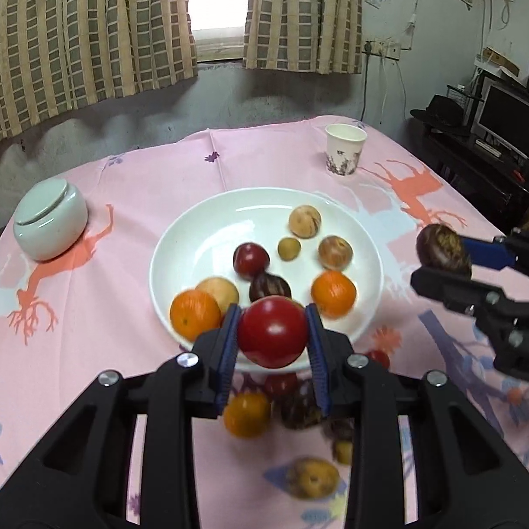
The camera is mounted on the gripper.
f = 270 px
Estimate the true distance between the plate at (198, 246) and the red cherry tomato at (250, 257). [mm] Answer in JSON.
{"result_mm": 86}
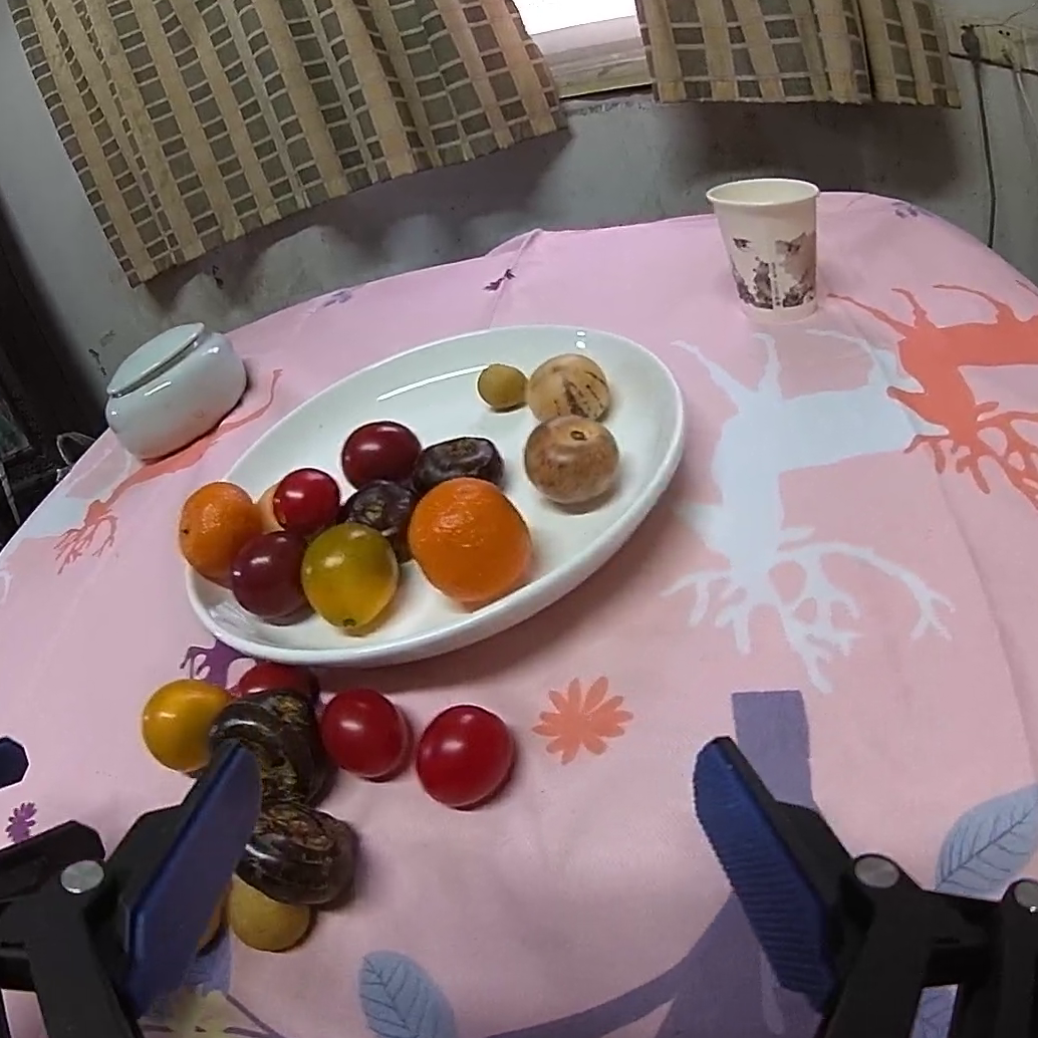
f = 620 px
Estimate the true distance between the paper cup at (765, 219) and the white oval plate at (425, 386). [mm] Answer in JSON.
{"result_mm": 235}
